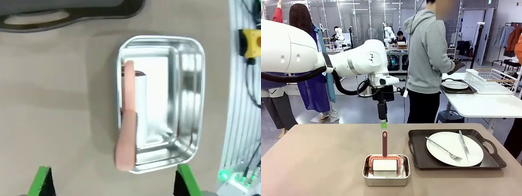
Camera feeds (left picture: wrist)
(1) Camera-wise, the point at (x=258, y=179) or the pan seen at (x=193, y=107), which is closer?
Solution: pan seen at (x=193, y=107)
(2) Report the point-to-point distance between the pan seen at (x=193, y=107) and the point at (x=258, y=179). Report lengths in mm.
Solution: 543
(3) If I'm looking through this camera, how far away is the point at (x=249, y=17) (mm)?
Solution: 575
